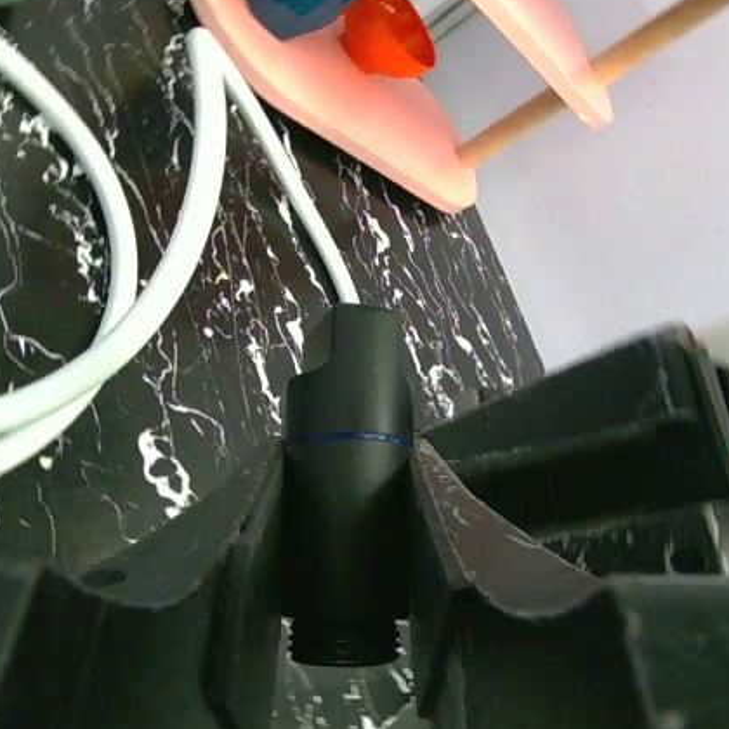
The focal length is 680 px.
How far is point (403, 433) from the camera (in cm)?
12.7
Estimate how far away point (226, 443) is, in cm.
39.1
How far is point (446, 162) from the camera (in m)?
0.75
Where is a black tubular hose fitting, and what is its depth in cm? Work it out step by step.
Location: (348, 407)
Edges: (342, 666), (352, 307)
Apparent size = sqrt((352 - 342)^2 + (666 - 307)^2) = 359 px
True size ≈ 6.4 cm
Depth = focal length * true size / apparent size = 680 * 6.4 / 359 = 12.1 cm
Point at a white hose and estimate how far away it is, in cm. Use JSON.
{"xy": [16, 422], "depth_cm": 25.5}
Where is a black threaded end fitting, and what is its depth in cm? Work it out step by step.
Location: (318, 641)
Edges: (290, 641), (398, 644)
Apparent size = sqrt((398 - 290)^2 + (644 - 641)^2) = 108 px
True size ≈ 1.9 cm
Depth = focal length * true size / apparent size = 680 * 1.9 / 108 = 12.0 cm
